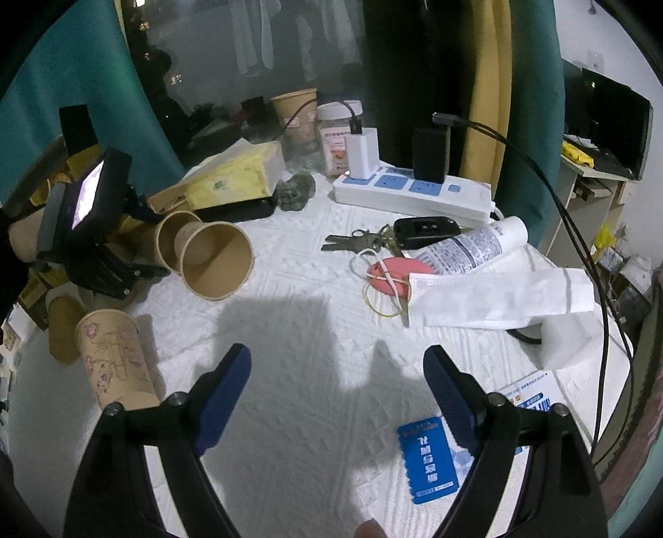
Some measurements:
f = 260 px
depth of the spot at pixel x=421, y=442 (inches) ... 4.8
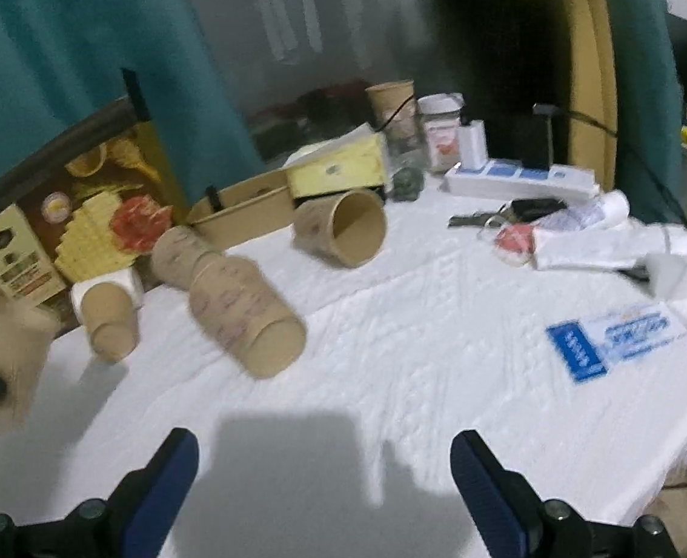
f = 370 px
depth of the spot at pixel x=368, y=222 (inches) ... 15.1
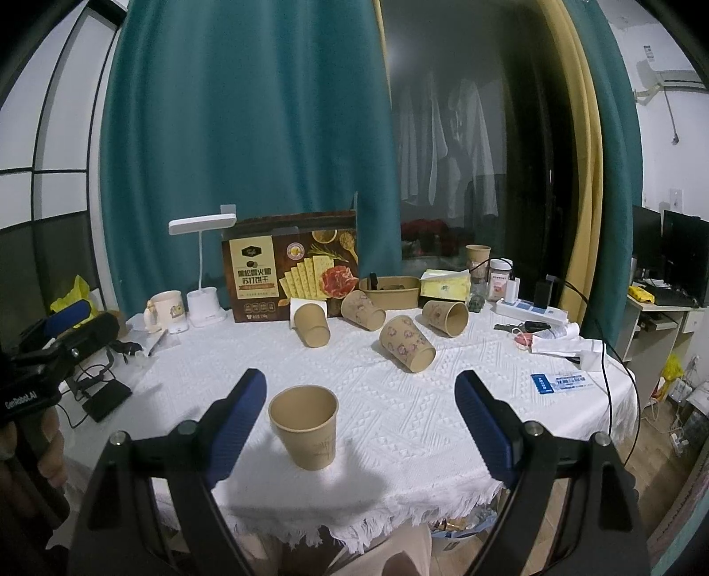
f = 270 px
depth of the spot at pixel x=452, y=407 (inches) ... 13.9
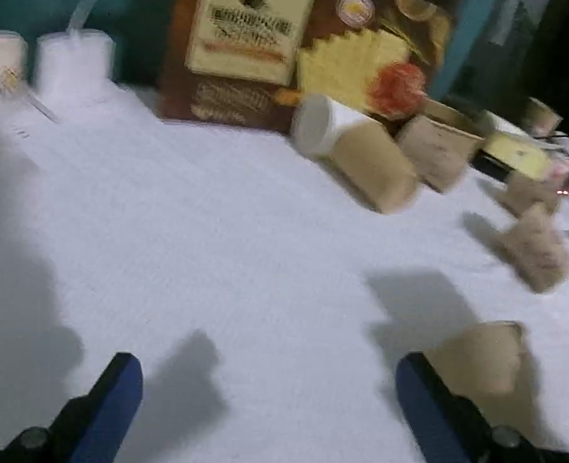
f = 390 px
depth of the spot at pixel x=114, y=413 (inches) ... 3.5
